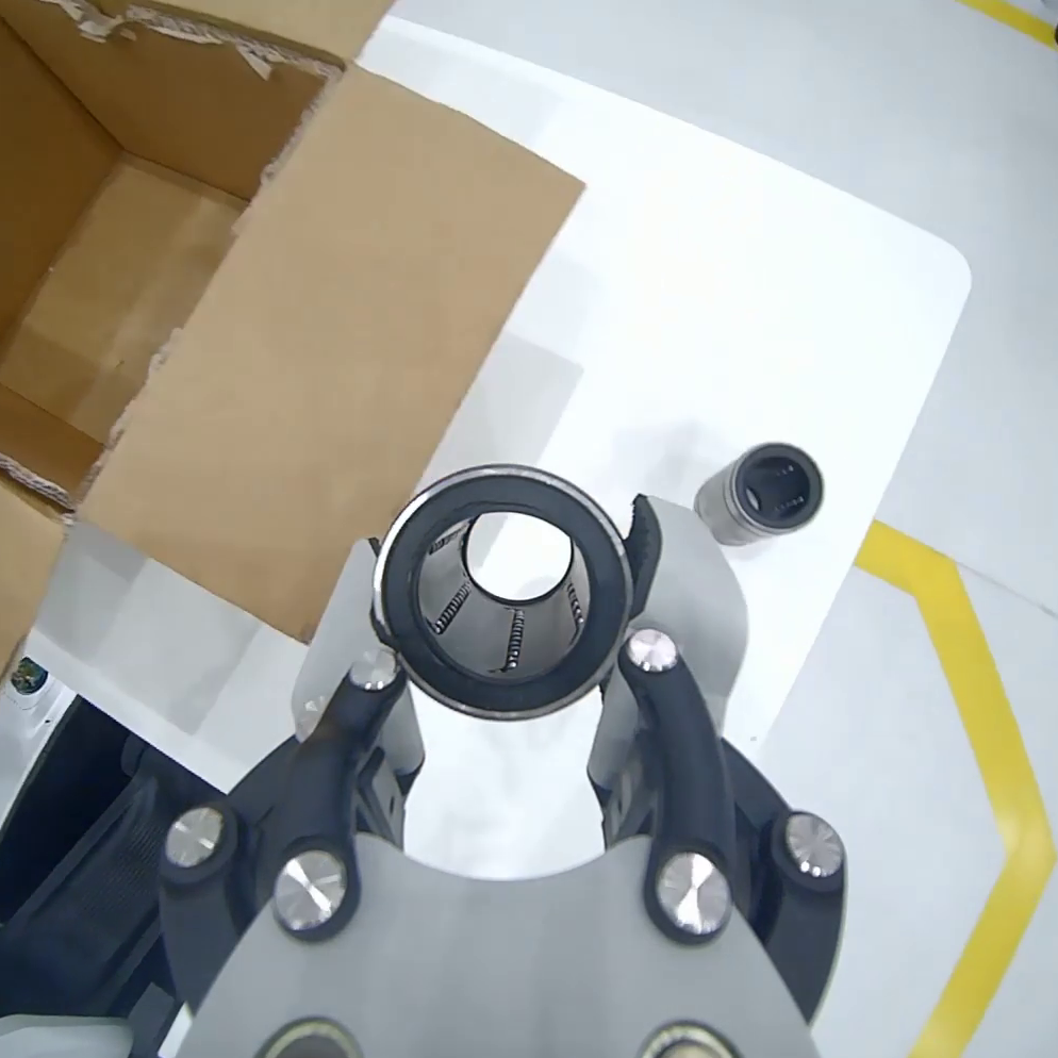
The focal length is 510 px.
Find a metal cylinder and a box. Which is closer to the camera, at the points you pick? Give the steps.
Metal cylinder: at (766, 493), depth ~ 31.7 cm
Box: at (188, 286), depth ~ 37.6 cm
Comparison: 31.7 < 37.6
Closer: metal cylinder
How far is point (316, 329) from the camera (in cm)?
20.5
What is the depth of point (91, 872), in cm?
59.1
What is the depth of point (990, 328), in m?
0.973
